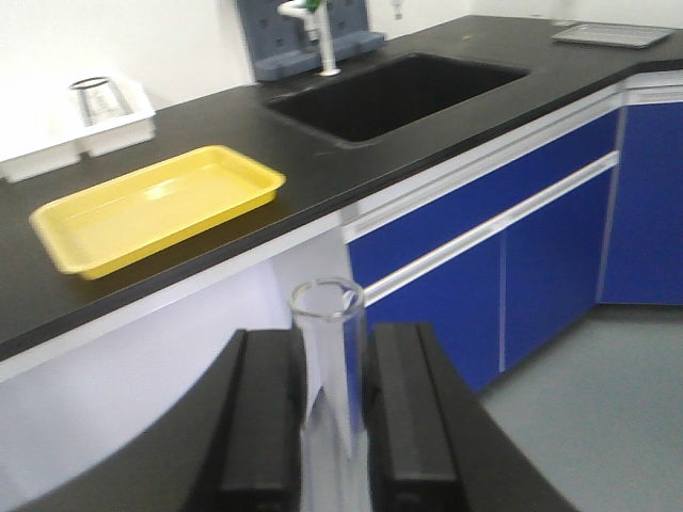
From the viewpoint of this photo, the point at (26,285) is 716 mm away.
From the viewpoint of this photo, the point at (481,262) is 1125 mm away.
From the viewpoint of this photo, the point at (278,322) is 1333 mm away.
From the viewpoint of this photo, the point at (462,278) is 1108 mm away.
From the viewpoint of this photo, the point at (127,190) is 906 mm away.
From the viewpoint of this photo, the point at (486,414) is 85 mm away.
